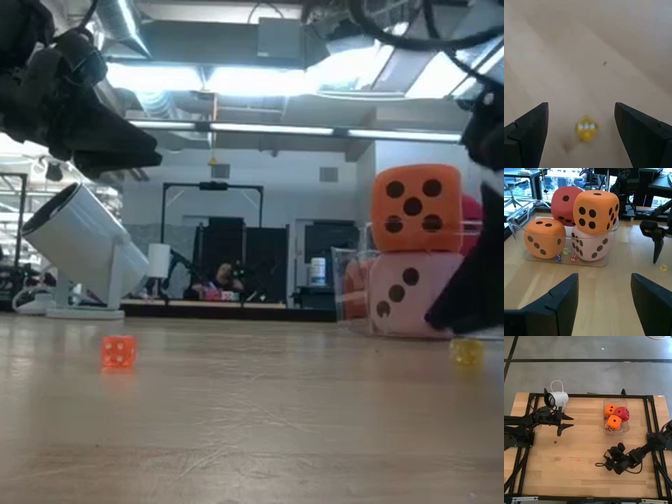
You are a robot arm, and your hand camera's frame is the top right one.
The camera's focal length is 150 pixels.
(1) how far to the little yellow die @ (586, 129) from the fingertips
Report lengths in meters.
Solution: 0.019
